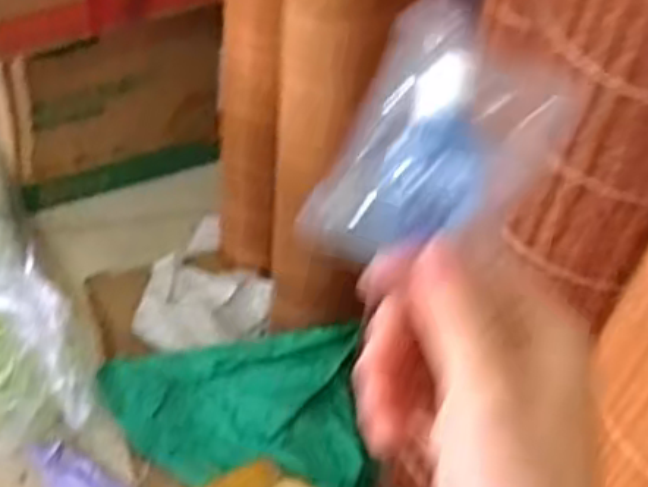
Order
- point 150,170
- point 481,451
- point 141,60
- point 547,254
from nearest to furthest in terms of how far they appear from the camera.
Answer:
point 481,451, point 547,254, point 141,60, point 150,170

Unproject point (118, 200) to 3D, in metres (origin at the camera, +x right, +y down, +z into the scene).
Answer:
(-0.264, -0.056, 1.234)

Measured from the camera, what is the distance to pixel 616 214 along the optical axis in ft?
1.845

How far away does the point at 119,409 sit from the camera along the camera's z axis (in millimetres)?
1014

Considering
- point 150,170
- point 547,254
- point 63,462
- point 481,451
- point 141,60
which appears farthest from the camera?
point 150,170

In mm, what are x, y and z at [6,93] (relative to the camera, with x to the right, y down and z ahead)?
(-340, -161, 1026)

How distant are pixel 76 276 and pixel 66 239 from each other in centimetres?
6.1

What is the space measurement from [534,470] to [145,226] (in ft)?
3.149

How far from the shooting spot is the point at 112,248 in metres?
1.173

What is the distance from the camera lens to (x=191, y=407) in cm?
102.5

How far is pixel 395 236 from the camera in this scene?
318 mm

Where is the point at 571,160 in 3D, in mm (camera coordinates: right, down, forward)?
(136, -46, 554)

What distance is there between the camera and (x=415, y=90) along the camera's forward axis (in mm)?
321

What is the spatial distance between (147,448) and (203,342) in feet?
0.451

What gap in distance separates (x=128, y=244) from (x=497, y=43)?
646 millimetres

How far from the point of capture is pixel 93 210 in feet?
3.982

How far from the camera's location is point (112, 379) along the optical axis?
3.359ft

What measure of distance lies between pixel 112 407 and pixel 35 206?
30.8 centimetres

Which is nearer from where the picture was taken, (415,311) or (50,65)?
(415,311)

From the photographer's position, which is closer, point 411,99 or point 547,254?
point 411,99

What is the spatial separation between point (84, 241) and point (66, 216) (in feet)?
0.162

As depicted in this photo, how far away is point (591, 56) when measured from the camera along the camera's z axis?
0.514 m
